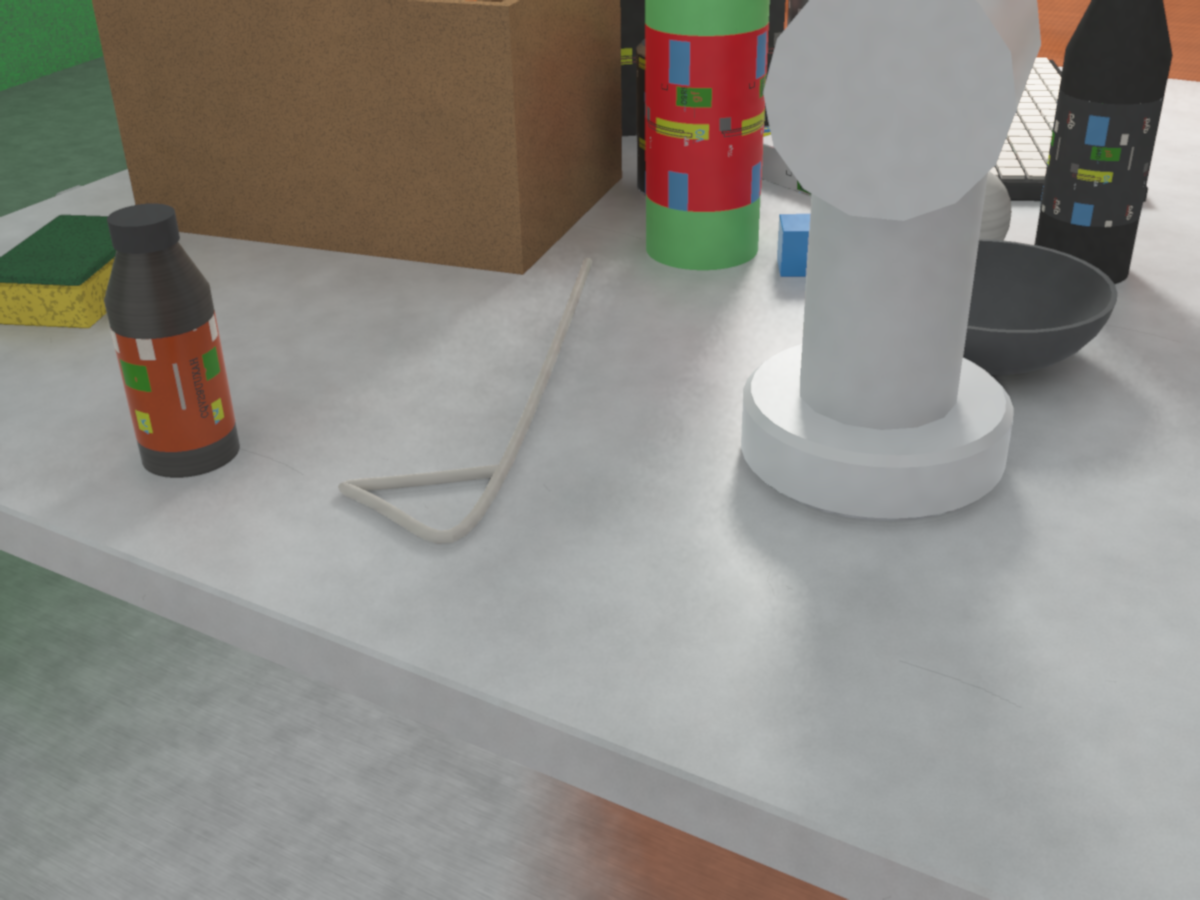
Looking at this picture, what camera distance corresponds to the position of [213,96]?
0.863 meters

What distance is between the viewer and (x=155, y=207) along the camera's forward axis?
0.604m

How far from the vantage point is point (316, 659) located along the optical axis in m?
0.544

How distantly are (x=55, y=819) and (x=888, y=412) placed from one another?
1349mm

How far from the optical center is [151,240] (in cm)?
58.9

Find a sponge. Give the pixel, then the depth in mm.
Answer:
[58, 274], 777 mm

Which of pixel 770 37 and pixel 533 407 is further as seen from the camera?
pixel 770 37

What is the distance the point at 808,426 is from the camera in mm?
601

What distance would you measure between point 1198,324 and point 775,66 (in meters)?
0.385

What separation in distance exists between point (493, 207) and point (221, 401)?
26.3 centimetres

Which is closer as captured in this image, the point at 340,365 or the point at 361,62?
the point at 340,365

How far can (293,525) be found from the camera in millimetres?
602

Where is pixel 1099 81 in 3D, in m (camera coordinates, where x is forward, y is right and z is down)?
(0.754, 0.290, -0.214)

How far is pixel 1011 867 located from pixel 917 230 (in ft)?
0.855

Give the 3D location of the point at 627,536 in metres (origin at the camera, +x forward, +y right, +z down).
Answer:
(0.589, 0.012, 0.039)

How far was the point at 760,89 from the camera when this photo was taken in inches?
31.83

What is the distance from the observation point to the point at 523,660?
516 mm

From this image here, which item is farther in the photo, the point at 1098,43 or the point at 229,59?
the point at 229,59
